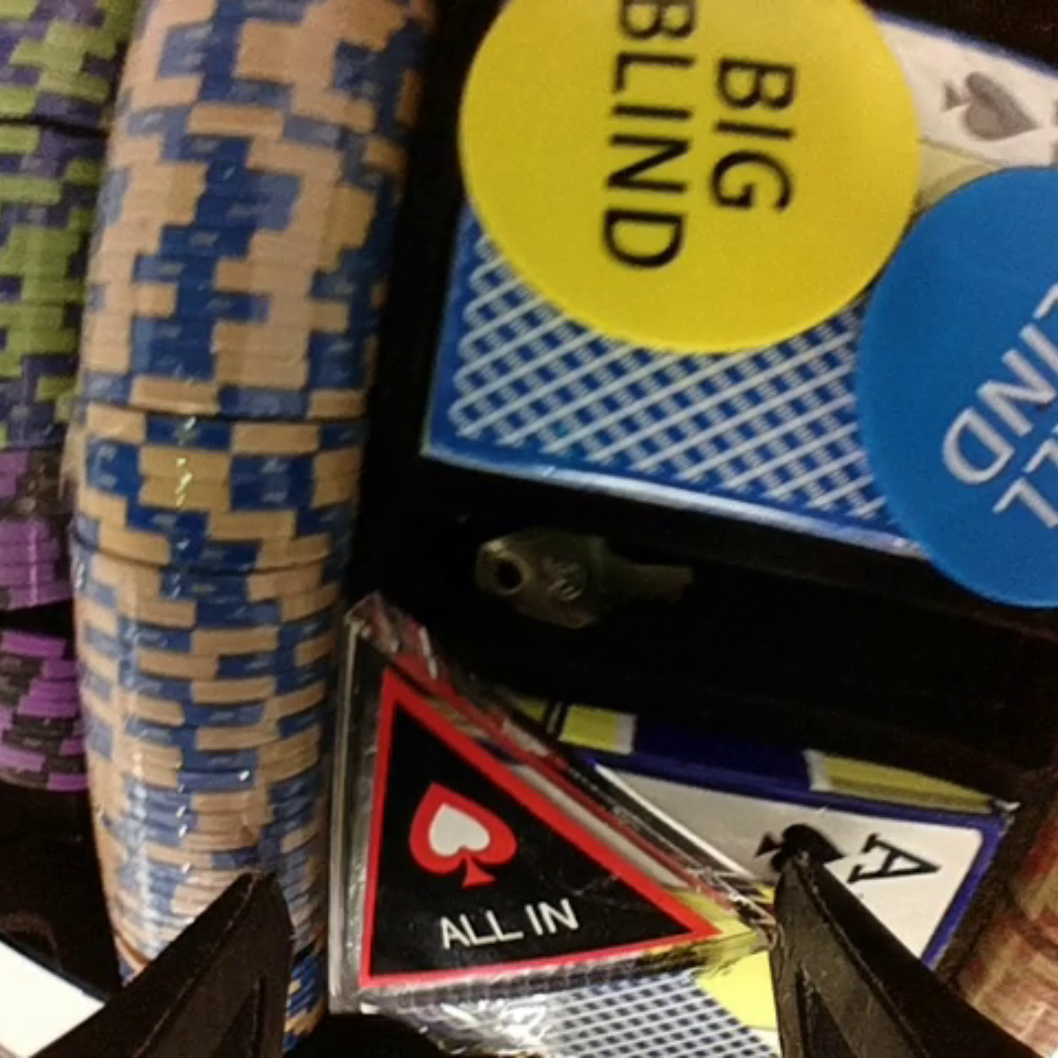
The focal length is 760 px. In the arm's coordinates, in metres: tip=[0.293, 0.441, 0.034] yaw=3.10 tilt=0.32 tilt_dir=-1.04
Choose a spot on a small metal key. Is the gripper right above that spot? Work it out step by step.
Small metal key: pixel (558, 578)
Where the gripper would land: (527, 910)
Gap right in the image ≈ 0.001 m
Gap up in the image ≈ 0.041 m
Image right, in the arm's axes = (cos(yaw), sin(yaw)) = (cos(3.10), sin(3.10)) = (-0.999, 0.042)
Image up, in the arm's axes = (-sin(yaw), cos(yaw)) = (-0.042, -0.999)
Move = gap right * image right + gap up * image up = 0.001 * (-0.999, 0.042) + 0.041 * (-0.042, -0.999) = (-0.003, -0.041) m
Target = tip + move = (0.293, 0.441) + (-0.003, -0.041) = (0.290, 0.400) m
Distance to move = sqrt((-0.003)^2 + (-0.041)^2) = 0.041 m
Lined up (within 0.02 m)? 0.041 >= 0.02, so no
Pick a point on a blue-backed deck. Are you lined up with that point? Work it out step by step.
Blue-backed deck: pixel (657, 419)
Where the gripper would land: (527, 910)
Gap right in the image ≈ 0.015 m
Gap up in the image ≈ 0.065 m
Image right, in the arm's axes = (cos(yaw), sin(yaw)) = (cos(3.10), sin(3.10)) = (-0.999, 0.042)
Image up, in the arm's axes = (-sin(yaw), cos(yaw)) = (-0.042, -0.999)
Move = gap right * image right + gap up * image up = 0.015 * (-0.999, 0.042) + 0.065 * (-0.042, -0.999) = (-0.018, -0.064) m
Target = tip + move = (0.293, 0.441) + (-0.018, -0.064) = (0.275, 0.377) m
Distance to move = sqrt((-0.018)^2 + (-0.064)^2) = 0.066 m
Lined up (within 0.02 m)? 0.066 >= 0.02, so no
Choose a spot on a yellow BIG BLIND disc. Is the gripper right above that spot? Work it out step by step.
Yellow BIG BLIND disc: pixel (693, 166)
Where the gripper would land: (527, 910)
Gap right in the image ≈ 0.019 m
Gap up in the image ≈ 0.092 m
Image right, in the arm's axes = (cos(yaw), sin(yaw)) = (cos(3.10), sin(3.10)) = (-0.999, 0.042)
Image up, in the arm's axes = (-sin(yaw), cos(yaw)) = (-0.042, -0.999)
Move = gap right * image right + gap up * image up = 0.019 * (-0.999, 0.042) + 0.092 * (-0.042, -0.999) = (-0.023, -0.091) m
Target = tip + move = (0.293, 0.441) + (-0.023, -0.091) = (0.270, 0.350) m
Distance to move = sqrt((-0.023)^2 + (-0.091)^2) = 0.094 m
Lined up (within 0.02 m)? 0.094 >= 0.02, so no
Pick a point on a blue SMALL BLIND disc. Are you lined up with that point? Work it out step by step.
Blue SMALL BLIND disc: pixel (1043, 386)
Where the gripper would land: (527, 910)
Gap right in the image ≈ 0.058 m
Gap up in the image ≈ 0.069 m
Image right, in the arm's axes = (cos(yaw), sin(yaw)) = (cos(3.10), sin(3.10)) = (-0.999, 0.042)
Image up, in the arm's axes = (-sin(yaw), cos(yaw)) = (-0.042, -0.999)
Move = gap right * image right + gap up * image up = 0.058 * (-0.999, 0.042) + 0.069 * (-0.042, -0.999) = (-0.061, -0.066) m
Target = tip + move = (0.293, 0.441) + (-0.061, -0.066) = (0.232, 0.375) m
Distance to move = sqrt((-0.061)^2 + (-0.066)^2) = 0.090 m
Lined up (within 0.02 m)? 0.090 >= 0.02, so no
